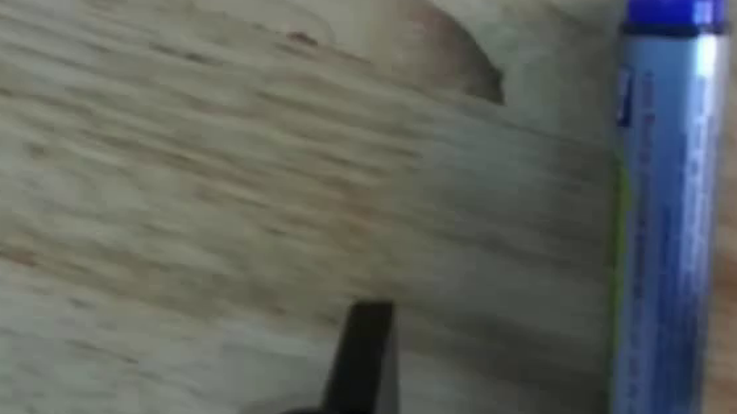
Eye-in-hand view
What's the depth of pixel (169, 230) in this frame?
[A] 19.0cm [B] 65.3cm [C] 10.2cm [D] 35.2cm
A
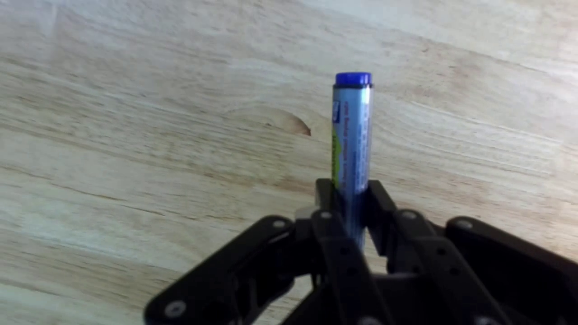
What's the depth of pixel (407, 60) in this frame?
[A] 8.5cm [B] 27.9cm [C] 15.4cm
B
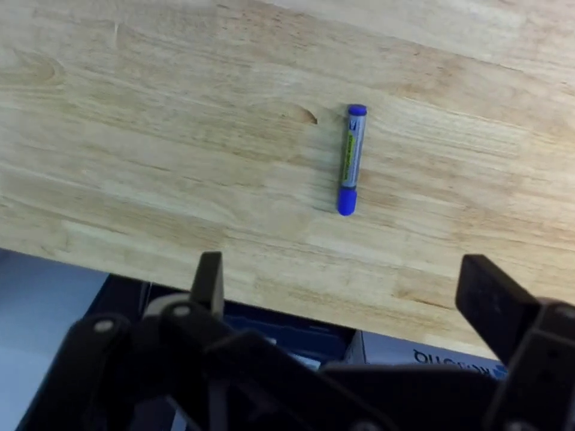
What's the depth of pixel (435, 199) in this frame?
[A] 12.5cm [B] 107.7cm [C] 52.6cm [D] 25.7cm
C
